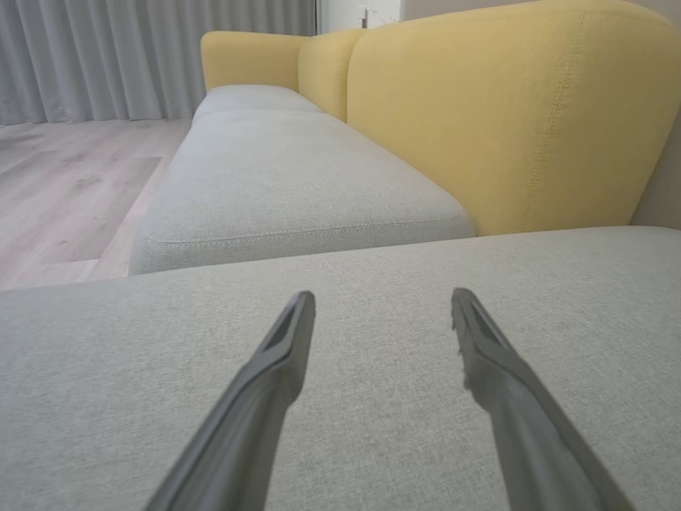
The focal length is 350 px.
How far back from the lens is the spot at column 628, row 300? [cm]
28.3

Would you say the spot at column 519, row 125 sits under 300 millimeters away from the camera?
no

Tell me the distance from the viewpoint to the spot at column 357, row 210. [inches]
22.0

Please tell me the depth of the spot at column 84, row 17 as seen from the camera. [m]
2.852

